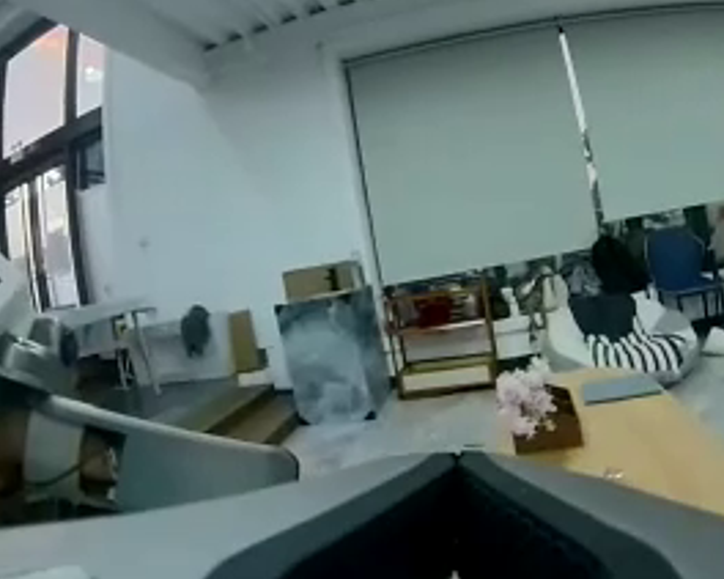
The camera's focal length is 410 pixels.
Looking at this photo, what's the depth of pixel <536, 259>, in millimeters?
Looks like 2774 millimeters.

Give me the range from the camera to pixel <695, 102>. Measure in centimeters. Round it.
Roughly 223 centimeters from the viewpoint.

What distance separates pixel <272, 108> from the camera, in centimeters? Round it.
It's about 307 centimeters away.

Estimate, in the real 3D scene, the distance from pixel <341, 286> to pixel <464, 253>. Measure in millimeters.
Straight line: 917 millimeters.

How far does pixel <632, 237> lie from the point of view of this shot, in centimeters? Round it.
Estimated at 254 centimeters.

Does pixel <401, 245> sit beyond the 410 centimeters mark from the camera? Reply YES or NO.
NO

